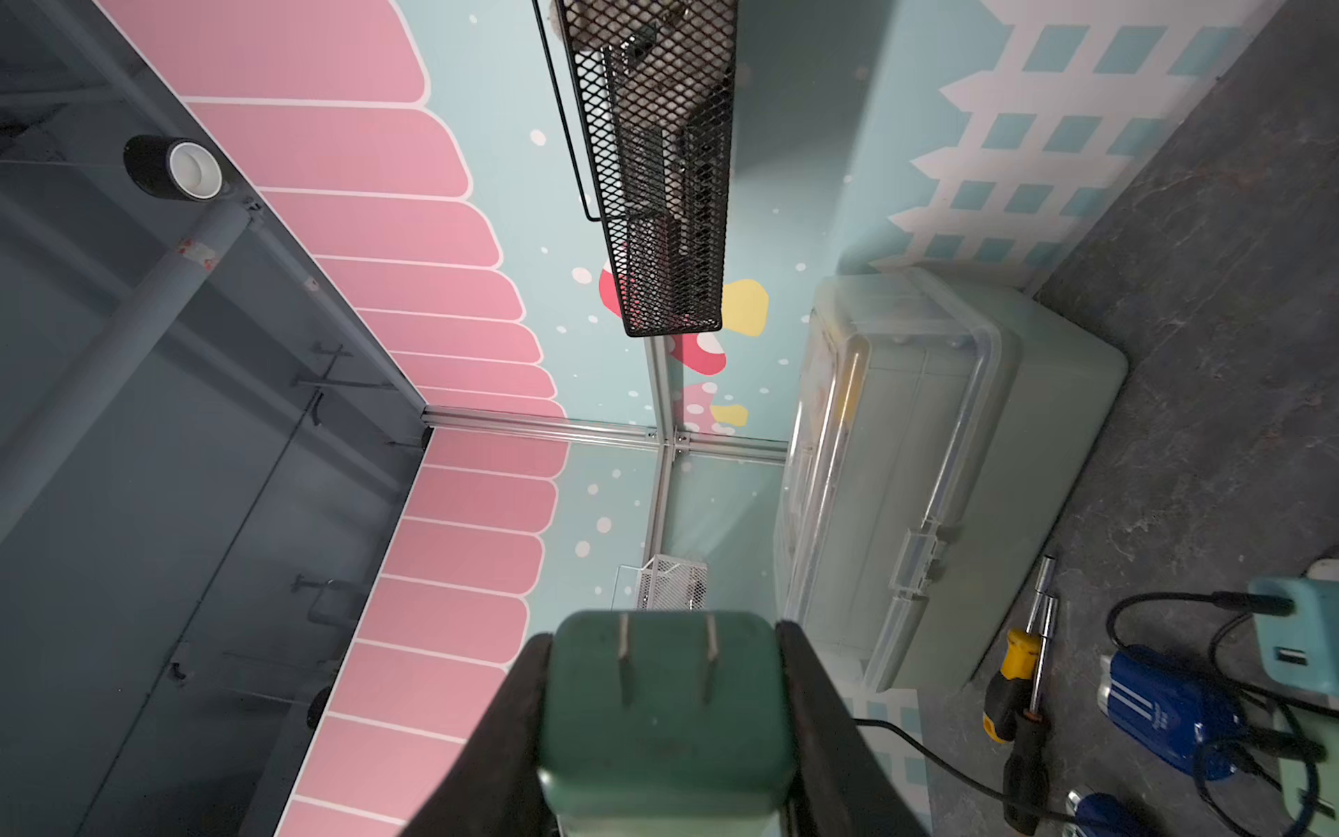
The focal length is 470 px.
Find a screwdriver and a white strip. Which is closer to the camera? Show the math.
Screwdriver: at (1011, 684), depth ≈ 44.0 cm
White strip: at (356, 719), depth ≈ 78.3 cm
Depths: 44.0 < 78.3
Closer to the camera: screwdriver
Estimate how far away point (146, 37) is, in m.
0.460
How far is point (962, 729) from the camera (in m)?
0.553
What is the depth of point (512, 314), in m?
0.733
